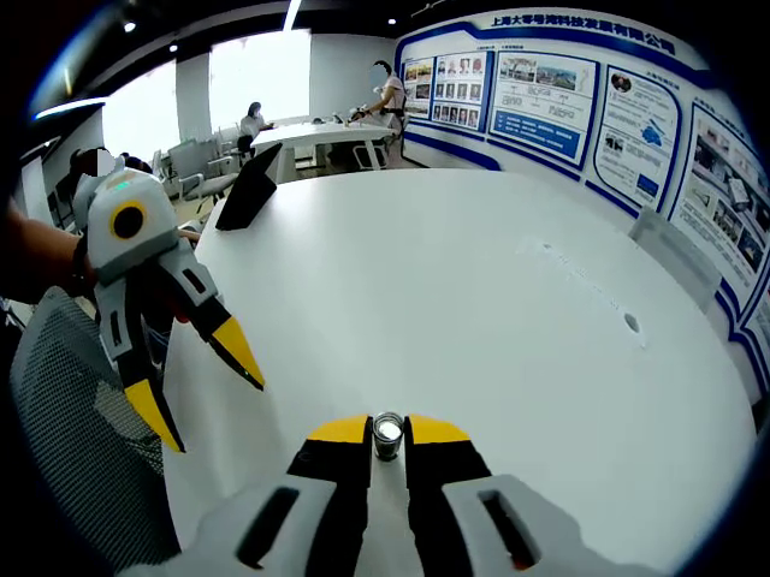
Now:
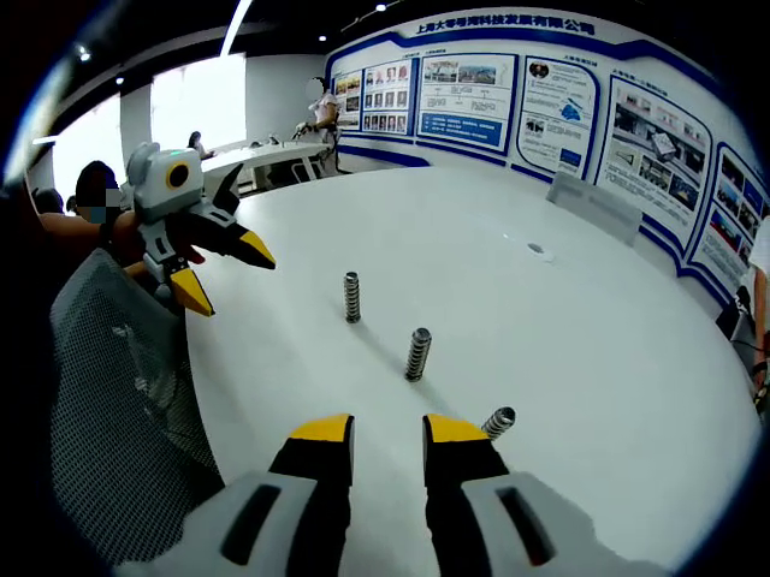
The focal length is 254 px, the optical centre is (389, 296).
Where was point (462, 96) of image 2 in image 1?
[539, 98]
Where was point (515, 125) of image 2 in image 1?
[593, 139]
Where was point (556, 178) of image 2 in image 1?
[641, 213]
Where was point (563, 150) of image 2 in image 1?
[641, 176]
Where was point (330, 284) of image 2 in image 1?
[361, 373]
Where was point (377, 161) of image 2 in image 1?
[445, 154]
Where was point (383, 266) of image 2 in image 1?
[447, 347]
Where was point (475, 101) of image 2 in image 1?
[553, 106]
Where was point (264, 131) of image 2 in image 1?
[328, 108]
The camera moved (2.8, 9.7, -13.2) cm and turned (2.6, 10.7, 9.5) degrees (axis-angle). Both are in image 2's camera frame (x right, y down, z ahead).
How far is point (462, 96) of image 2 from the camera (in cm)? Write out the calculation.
In image 1: (539, 98)
Lens distortion: too large to triangulate
Depth ≈ 189.6 cm
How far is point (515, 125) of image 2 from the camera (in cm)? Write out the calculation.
In image 1: (593, 139)
Lens distortion: too large to triangulate
Depth ≈ 166.8 cm
